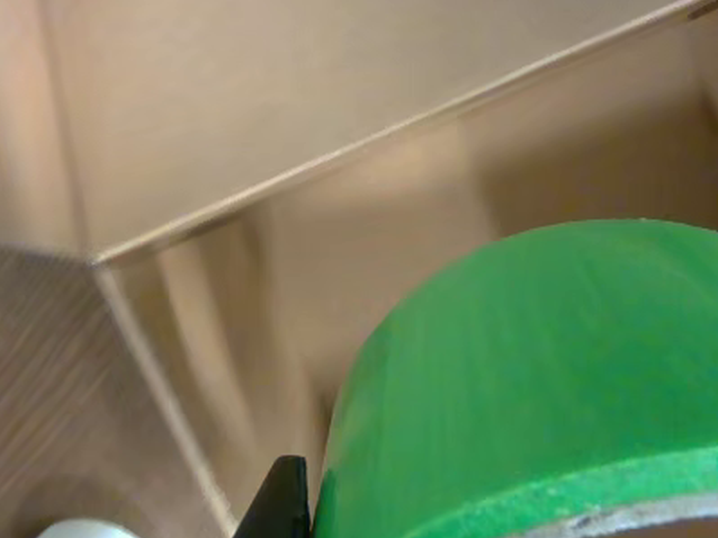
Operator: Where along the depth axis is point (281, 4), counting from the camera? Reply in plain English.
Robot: Point (281, 4) appears at a camera distance of 0.154 metres.
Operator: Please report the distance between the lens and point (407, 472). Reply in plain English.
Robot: The picture puts point (407, 472) at a depth of 0.064 metres.
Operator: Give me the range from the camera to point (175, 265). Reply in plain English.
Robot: The distance between the lens and point (175, 265) is 0.265 metres.
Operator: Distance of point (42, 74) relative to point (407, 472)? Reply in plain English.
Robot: A straight line from point (407, 472) to point (42, 74) would be 0.169 metres long.
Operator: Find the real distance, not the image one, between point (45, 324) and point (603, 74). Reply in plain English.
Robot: A straight line from point (45, 324) to point (603, 74) would be 0.274 metres long.
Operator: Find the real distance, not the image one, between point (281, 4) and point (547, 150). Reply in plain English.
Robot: The Euclidean distance from point (281, 4) to point (547, 150) measures 0.120 metres.
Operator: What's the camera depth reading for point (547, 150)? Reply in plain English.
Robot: Point (547, 150) has a depth from the camera of 0.227 metres.
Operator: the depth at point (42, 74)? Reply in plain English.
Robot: Along the camera's viewing axis, point (42, 74) is 0.173 metres out.
